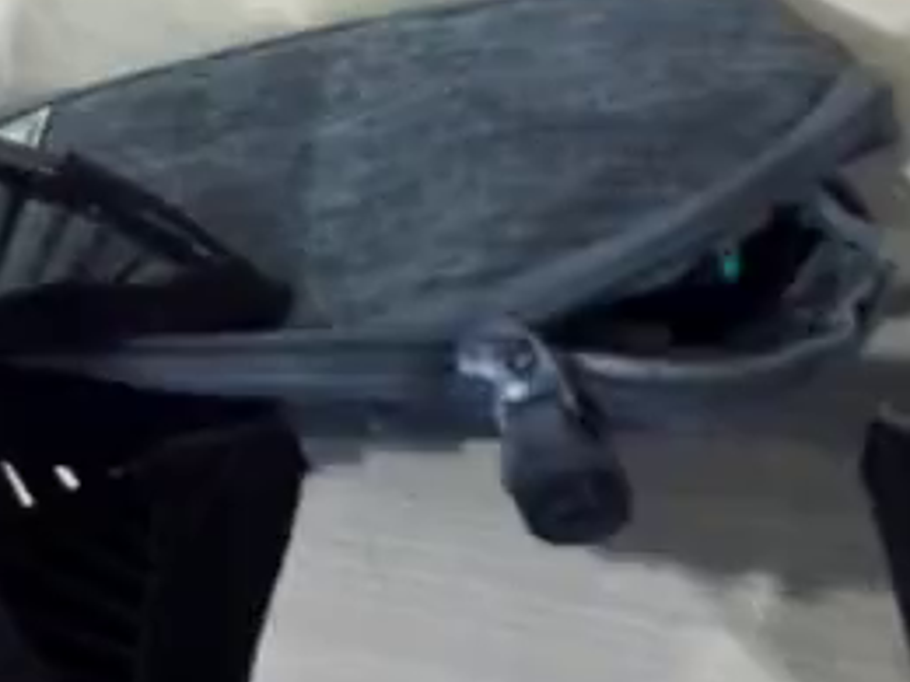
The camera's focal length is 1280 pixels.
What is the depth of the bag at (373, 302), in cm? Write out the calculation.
Real size: about 13.5 cm
Opposite edges: (65, 366), (857, 202)
Size in pixels = sqrt((857 - 65)^2 + (366 - 202)^2) = 809 px
Depth = focal length * real size / size in pixels = 1280 * 13.5 / 809 = 21.4 cm
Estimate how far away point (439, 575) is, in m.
0.303
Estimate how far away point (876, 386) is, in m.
0.258
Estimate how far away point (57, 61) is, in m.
0.313
